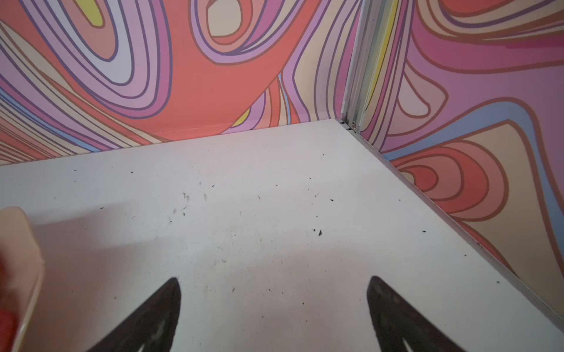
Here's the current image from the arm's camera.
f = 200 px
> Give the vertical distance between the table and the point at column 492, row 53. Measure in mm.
142 mm
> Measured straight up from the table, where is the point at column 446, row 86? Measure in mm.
100 mm
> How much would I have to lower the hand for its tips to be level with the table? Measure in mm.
93 mm
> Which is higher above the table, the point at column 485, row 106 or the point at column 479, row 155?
The point at column 485, row 106
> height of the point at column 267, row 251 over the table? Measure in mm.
0 mm
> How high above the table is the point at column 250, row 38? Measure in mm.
144 mm
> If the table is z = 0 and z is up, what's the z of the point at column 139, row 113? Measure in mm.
43 mm
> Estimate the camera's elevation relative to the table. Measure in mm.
192 mm
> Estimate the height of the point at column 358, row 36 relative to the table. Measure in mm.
137 mm
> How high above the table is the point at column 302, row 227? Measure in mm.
0 mm
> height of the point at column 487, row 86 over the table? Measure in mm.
113 mm
